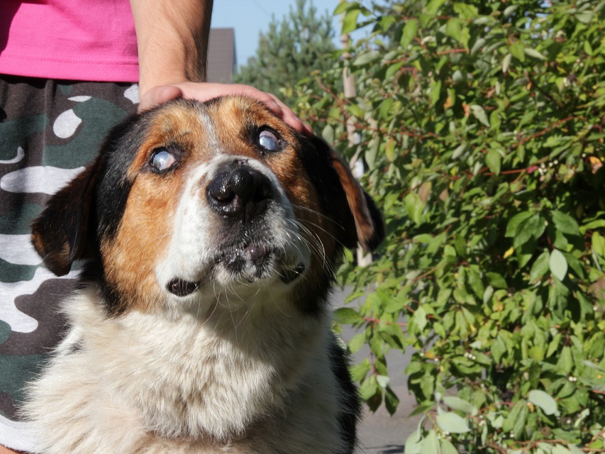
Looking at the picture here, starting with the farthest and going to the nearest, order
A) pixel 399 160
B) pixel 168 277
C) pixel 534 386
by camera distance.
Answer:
pixel 399 160
pixel 534 386
pixel 168 277

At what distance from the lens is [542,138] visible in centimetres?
346

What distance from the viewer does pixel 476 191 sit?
3661mm

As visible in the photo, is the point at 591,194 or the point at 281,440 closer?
the point at 281,440

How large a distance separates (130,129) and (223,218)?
2.31ft

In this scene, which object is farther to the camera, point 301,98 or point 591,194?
point 301,98

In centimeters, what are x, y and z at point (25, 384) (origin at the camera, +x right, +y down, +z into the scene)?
(-93, 53, 250)

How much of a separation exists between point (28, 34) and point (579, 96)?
2.48 m

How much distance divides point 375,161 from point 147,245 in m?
1.74

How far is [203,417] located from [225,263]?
1.75 feet

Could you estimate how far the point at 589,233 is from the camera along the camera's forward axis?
3735 millimetres

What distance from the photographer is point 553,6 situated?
3.86 m

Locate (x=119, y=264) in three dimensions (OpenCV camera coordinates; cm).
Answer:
(-62, 13, 255)

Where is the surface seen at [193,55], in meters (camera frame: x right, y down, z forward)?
(-0.38, -0.60, 2.63)

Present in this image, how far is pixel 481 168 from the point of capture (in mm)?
3526

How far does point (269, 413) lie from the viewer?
2471 mm

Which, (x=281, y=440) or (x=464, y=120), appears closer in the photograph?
(x=281, y=440)

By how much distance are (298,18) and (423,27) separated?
2286 cm

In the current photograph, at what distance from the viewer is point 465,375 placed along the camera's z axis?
11.8ft

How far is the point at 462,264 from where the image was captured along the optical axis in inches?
140

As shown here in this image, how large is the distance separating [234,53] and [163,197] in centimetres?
4127

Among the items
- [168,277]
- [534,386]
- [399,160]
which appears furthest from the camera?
[399,160]

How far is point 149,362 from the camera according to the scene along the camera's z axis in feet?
7.89
